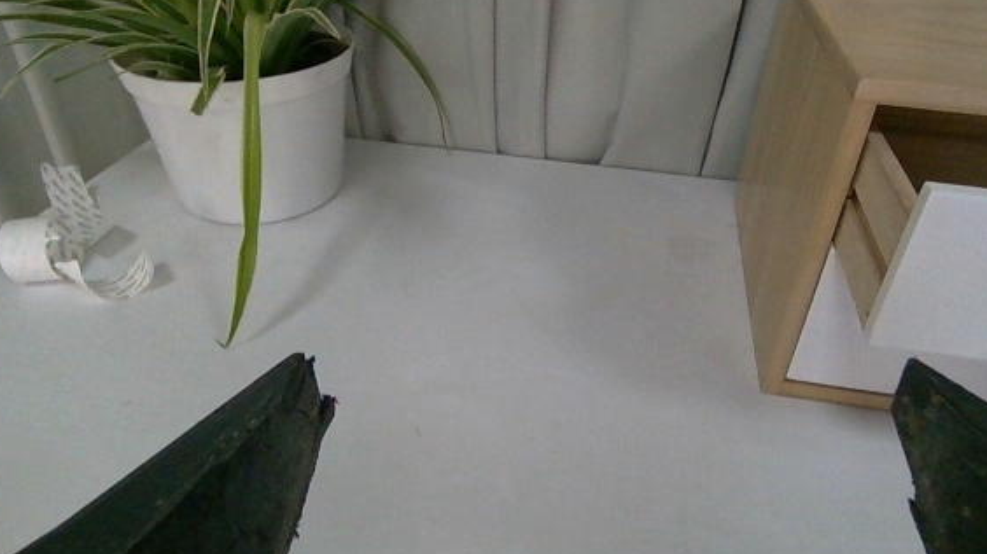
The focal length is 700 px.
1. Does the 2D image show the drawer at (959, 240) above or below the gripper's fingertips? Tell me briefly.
The drawer at (959, 240) appears above the gripper's fingertips in the 2D image.
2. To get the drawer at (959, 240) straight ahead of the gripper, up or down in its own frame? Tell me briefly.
Shift down.
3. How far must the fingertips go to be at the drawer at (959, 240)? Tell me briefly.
Distance is 9.1 in.
